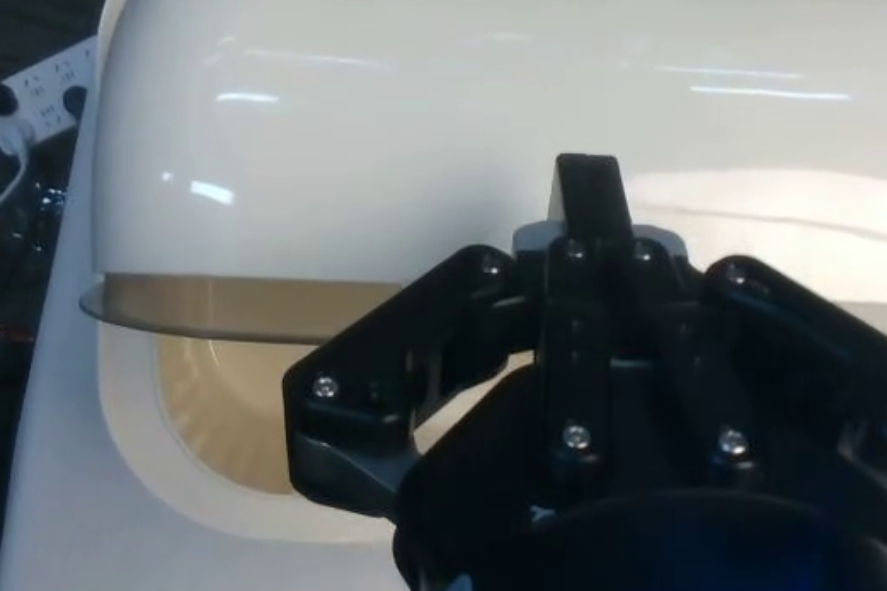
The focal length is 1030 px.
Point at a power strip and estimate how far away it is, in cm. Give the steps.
Position in the image: (38, 87)
Opposite edges: (33, 67), (65, 131)
Size in the image = √((65 − 33)² + (131 − 67)²) = 72 px
True size ≈ 8.6 cm
Distance = focal length × true size ÷ size in the image = 1030 × 8.6 ÷ 72 = 123.0 cm
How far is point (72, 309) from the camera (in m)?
0.565
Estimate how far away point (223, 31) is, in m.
0.309
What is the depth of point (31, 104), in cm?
131.4
